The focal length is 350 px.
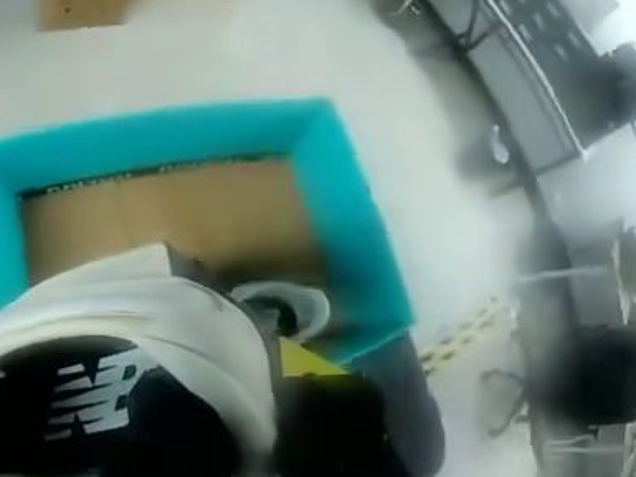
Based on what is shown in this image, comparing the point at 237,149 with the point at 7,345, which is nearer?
the point at 7,345

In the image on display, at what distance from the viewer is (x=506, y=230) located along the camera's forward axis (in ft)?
6.887

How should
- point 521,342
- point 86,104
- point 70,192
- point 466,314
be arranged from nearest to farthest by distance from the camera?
1. point 70,192
2. point 86,104
3. point 466,314
4. point 521,342

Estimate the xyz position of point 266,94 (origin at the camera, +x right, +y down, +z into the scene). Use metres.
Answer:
(-0.222, -0.657, 1.491)

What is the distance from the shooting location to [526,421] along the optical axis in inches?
72.02

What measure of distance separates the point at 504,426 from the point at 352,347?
1973 millimetres

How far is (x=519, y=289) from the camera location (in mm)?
2031

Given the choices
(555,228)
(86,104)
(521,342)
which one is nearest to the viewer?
(86,104)

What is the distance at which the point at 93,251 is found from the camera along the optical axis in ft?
1.187

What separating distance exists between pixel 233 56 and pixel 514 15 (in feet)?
5.685

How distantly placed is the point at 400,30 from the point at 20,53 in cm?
242.2

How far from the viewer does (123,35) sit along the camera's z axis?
1.228 metres

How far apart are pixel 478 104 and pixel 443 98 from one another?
454mm

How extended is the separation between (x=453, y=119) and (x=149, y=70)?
6.130 ft

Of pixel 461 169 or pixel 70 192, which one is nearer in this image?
pixel 70 192

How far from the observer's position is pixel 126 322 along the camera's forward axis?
77 mm

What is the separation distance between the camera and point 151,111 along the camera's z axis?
0.949ft

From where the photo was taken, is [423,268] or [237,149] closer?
[237,149]

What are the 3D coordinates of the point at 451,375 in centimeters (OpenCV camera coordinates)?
(69.6, 69.4, 158.9)

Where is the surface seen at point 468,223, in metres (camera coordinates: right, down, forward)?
(0.886, -0.071, 1.914)

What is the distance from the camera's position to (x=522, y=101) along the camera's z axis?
2133 millimetres

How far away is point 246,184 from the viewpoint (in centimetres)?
47.9

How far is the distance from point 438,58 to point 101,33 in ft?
7.502
